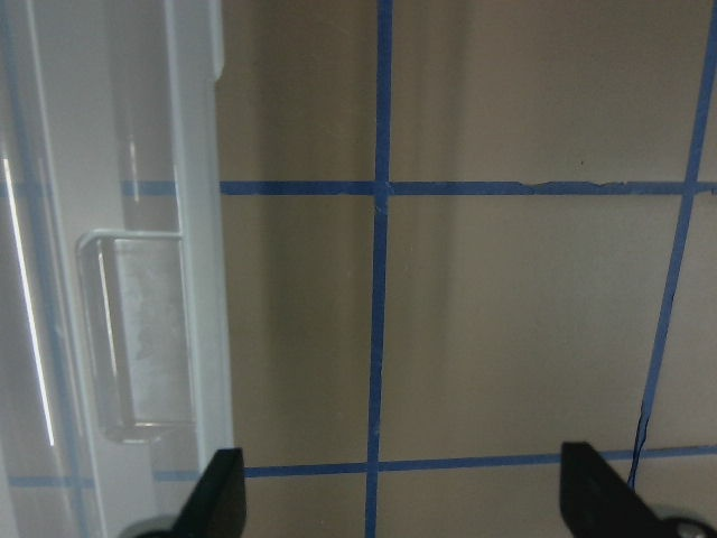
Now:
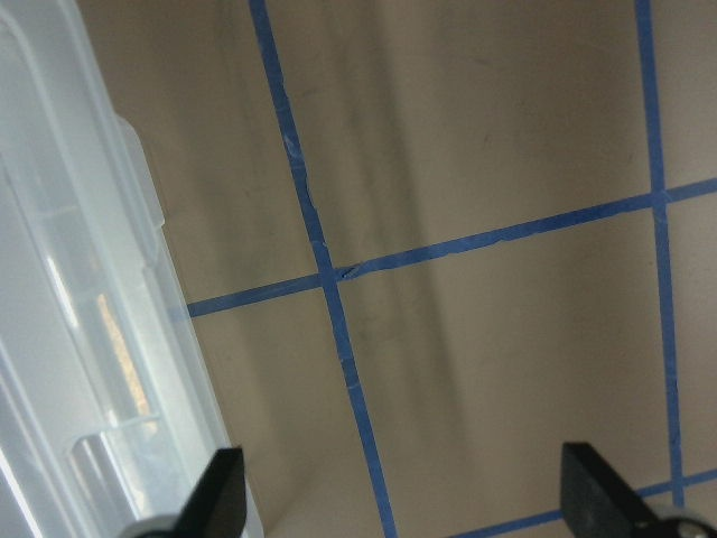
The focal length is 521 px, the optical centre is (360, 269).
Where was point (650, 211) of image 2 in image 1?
[371, 199]
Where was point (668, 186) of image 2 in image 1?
[391, 179]
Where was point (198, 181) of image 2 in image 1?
out of view
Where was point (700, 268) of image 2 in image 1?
[415, 265]
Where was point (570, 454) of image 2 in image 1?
on the gripper
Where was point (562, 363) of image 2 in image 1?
[272, 327]
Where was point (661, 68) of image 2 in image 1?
[396, 63]
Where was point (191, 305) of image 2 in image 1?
out of view
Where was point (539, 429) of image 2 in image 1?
[243, 386]
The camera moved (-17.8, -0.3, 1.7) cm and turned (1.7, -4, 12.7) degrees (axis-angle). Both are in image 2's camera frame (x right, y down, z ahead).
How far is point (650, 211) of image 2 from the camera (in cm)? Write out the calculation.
Same point in image 1: (371, 199)
Lens distortion: small
Corrected for the turn = (371, 199) rotated by (-1.7, 4, -12.7) degrees = (393, 210)
Disparity in x = 393 - 650 = -257 px
Pixels from centre = 393 - 360 = 33 px
Depth = (focal length * move right - pixels from centre * move ahead) / disparity = (521 * (-17.8) - 33 * 1.7) / (-257) = (-9273.8 - 56.1) / (-257) = -9329.9 / (-257) = 36.3 cm
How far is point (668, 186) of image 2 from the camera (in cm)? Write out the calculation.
Same point in image 1: (391, 179)
Lens distortion: small
Corrected for the turn = (391, 179) rotated by (-1.7, 4, -12.7) degrees = (408, 186)
Disparity in x = 408 - 668 = -260 px
Pixels from centre = 408 - 360 = 48 px
Depth = (focal length * move right - pixels from centre * move ahead) / disparity = (521 * (-17.8) - 48 * 1.7) / (-260) = (-9273.8 - 81.6) / (-260) = -9355.4 / (-260) = 36.0 cm
